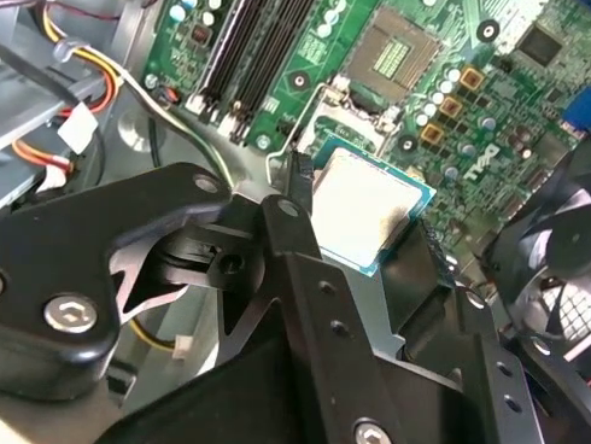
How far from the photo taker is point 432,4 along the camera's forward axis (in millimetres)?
249

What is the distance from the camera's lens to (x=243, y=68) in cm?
27.4

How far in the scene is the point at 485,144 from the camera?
286mm

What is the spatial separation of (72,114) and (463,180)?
22.2 centimetres

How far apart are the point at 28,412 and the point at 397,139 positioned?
0.257 m

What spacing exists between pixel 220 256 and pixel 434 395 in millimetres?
54

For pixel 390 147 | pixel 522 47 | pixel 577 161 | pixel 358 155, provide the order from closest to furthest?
pixel 358 155, pixel 577 161, pixel 522 47, pixel 390 147

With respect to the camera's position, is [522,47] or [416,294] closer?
[416,294]

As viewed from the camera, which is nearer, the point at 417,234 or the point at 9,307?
the point at 9,307

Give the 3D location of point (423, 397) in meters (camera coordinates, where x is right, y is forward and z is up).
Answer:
(0.023, 0.082, -0.031)

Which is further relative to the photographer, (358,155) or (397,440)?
(358,155)

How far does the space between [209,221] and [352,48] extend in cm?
19.3

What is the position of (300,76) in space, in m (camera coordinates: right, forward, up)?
(0.003, 0.275, 0.082)

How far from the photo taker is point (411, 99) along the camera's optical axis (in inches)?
10.84

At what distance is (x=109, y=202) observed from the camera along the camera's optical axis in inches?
3.57

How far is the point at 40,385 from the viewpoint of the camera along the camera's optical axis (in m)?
0.062

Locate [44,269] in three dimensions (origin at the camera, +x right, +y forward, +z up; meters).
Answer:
(-0.037, 0.071, -0.007)

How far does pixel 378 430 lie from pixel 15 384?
0.048 metres

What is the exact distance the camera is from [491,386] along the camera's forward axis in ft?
0.273

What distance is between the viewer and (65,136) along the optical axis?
21.3cm

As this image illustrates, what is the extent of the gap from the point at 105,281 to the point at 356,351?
41 mm

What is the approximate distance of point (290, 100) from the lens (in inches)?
11.13

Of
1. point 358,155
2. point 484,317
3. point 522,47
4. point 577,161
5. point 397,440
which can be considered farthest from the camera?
point 522,47
